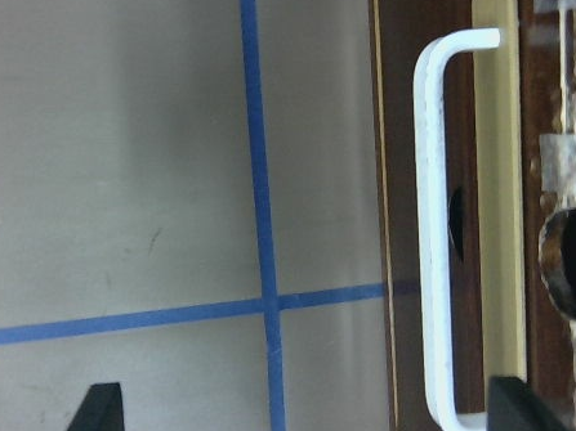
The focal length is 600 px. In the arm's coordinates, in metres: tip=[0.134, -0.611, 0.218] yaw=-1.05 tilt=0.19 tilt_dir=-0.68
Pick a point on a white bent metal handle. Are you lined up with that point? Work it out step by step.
White bent metal handle: at (464, 430)
Going straight down, the gripper lands at: (214, 255)
Error right in the picture ≈ 0.085 m
Error up in the picture ≈ -0.051 m
Picture right, in the arm's axes = (cos(yaw), sin(yaw)) = (cos(-1.05), sin(-1.05)) = (0.498, -0.867)
Picture up, in the arm's axes = (-sin(yaw), cos(yaw)) = (0.867, 0.498)
Move = error right × picture right + error up × picture up = 0.085 × (0.498, -0.867) + (-0.051) × (0.867, 0.498) = (-0.002, -0.099) m
Target = tip + move = (0.134, -0.611) + (-0.002, -0.099) = (0.132, -0.710) m
Length of the move = √((-0.002)² + (-0.099)²) = 0.099 m
Lined up (within 0.02 m)? 0.099 ≥ 0.02, so no
